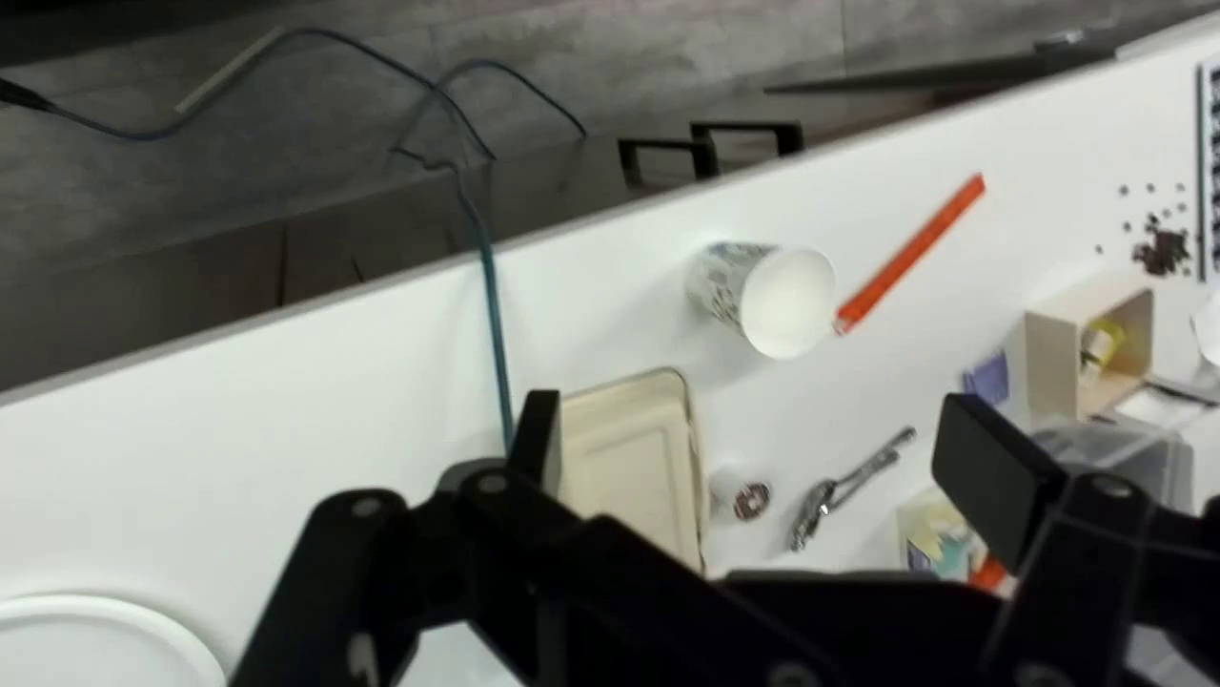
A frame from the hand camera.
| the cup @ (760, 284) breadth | 8 cm |
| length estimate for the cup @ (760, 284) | 12 cm |
